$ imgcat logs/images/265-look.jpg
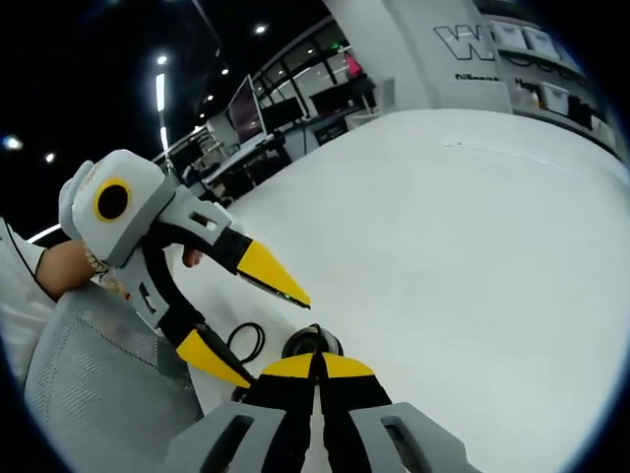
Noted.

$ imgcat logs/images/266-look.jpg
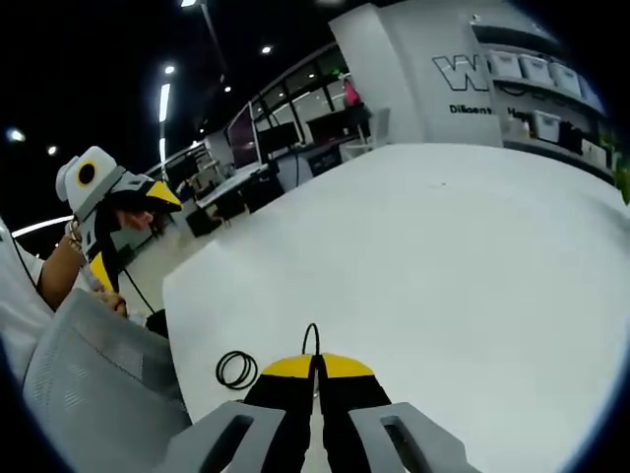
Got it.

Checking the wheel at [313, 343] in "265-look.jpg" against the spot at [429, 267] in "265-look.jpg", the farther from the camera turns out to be the spot at [429, 267] in "265-look.jpg".
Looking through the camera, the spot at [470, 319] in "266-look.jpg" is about 0.149m away.
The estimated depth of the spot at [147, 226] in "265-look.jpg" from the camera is 0.106m.
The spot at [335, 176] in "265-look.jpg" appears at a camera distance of 0.402m.
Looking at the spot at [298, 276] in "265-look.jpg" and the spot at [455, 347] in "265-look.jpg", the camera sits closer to the spot at [455, 347] in "265-look.jpg".
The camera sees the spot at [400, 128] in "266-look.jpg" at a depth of 1.671m.
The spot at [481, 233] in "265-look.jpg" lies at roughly 0.165m from the camera.
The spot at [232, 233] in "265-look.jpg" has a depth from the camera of 0.122m.
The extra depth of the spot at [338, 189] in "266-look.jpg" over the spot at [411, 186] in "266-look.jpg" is 0.120m.
